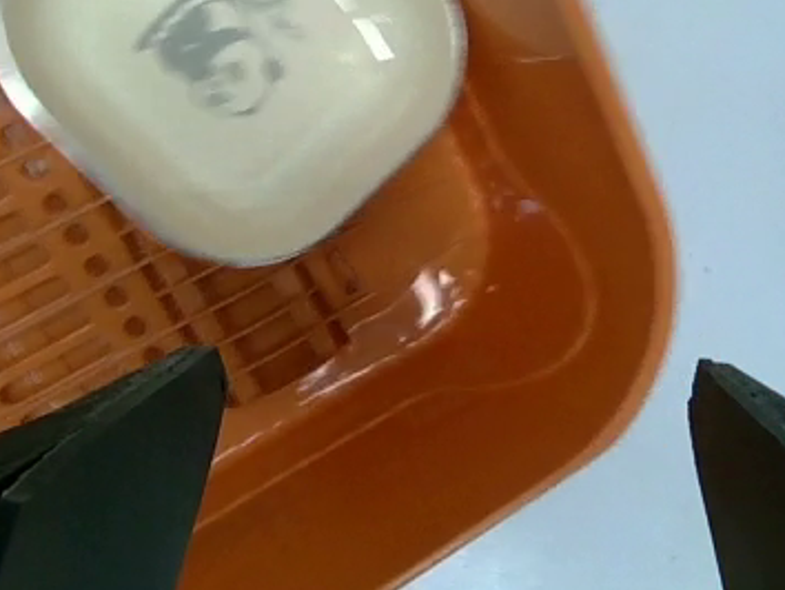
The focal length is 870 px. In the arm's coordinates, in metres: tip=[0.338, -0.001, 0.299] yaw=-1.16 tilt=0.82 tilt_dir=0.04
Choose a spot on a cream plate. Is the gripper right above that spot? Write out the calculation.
Cream plate: at (222, 21)
Spot straight below the gripper: (288, 255)
Offset right in the picture ≈ -0.020 m
Offset up in the picture ≈ 0.087 m
Picture right, in the arm's axes = (cos(yaw), sin(yaw)) = (cos(-1.16), sin(-1.16)) = (0.399, -0.917)
Picture up, in the arm's axes = (-sin(yaw), cos(yaw)) = (0.917, 0.399)
Move = offset right × picture right + offset up × picture up = -0.020 × (0.399, -0.917) + 0.087 × (0.917, 0.399) = (0.072, 0.053) m
Goal = tip + move = (0.338, -0.001) + (0.072, 0.053) = (0.410, 0.052) m
Length of the move = √(0.072² + 0.053²) = 0.089 m
Lined up (within 0.02 m)? 0.089 ≥ 0.02, so no
